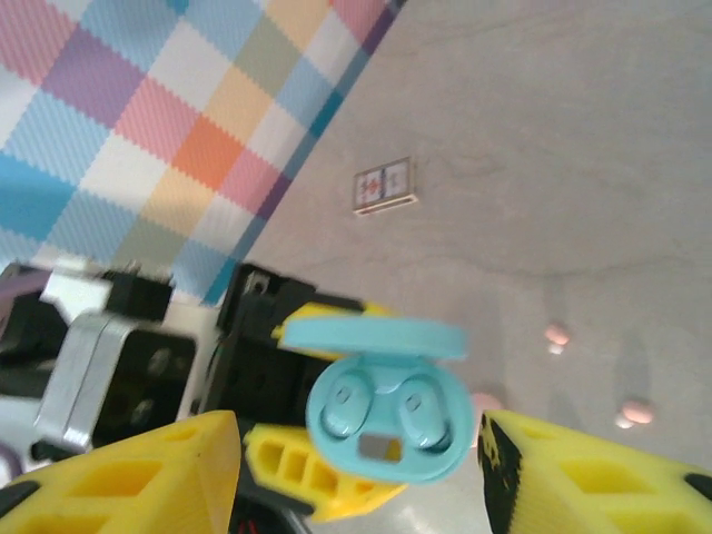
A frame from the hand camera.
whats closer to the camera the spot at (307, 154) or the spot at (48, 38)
The spot at (48, 38)

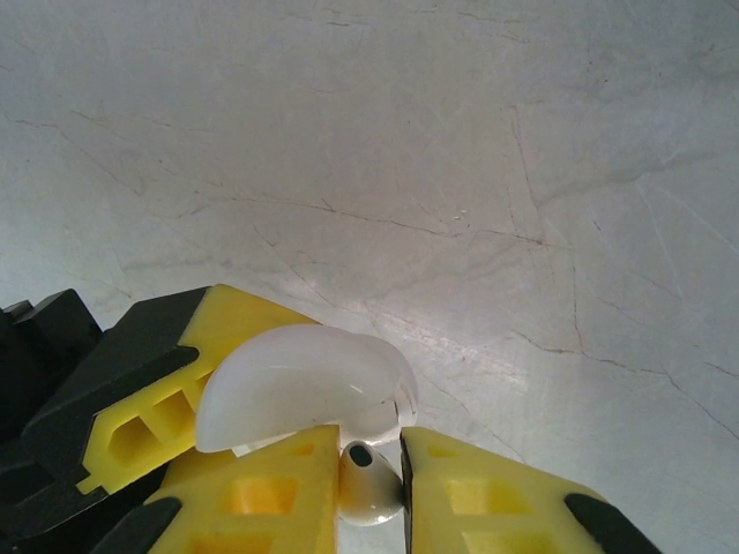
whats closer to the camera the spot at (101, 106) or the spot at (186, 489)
The spot at (186, 489)

